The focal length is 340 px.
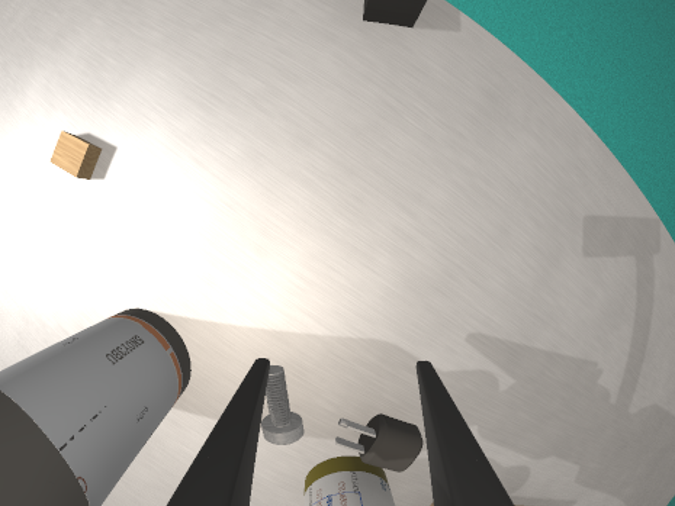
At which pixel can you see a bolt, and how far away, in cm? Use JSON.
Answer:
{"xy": [279, 409], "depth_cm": 16.2}

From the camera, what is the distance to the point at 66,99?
0.504 feet

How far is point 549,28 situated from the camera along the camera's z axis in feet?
2.823

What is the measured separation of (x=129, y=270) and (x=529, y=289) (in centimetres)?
23.4

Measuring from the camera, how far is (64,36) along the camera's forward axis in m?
0.148

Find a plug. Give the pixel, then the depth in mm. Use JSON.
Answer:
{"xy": [385, 442], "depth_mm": 158}

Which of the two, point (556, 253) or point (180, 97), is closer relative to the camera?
point (180, 97)

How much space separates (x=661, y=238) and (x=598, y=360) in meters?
0.117

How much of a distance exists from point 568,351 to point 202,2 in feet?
1.084

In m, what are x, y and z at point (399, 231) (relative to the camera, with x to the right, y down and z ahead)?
(0.033, -0.011, 0.174)

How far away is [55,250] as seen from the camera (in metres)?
0.163

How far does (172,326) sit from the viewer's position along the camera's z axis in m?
0.171

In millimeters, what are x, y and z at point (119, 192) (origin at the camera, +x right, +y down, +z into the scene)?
(-124, -32, 163)

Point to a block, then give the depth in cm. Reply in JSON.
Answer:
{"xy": [76, 155], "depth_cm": 14.5}

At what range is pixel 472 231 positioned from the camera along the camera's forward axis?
0.578ft

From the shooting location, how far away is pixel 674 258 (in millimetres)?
191

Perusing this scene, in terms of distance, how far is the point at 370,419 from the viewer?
180 millimetres

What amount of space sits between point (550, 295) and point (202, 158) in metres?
0.221
